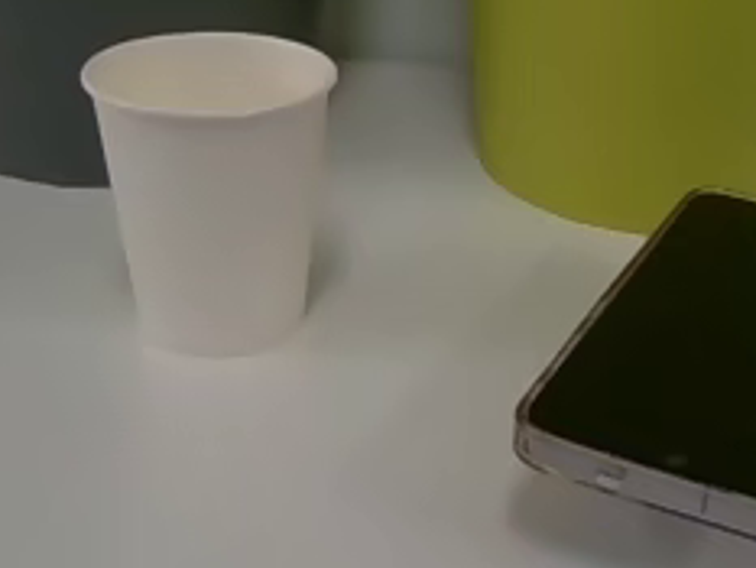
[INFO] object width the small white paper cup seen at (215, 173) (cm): 5.7
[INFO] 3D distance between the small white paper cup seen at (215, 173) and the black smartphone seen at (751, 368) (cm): 15.3
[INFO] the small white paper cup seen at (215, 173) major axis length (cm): 10.0
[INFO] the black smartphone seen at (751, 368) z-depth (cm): 32.5
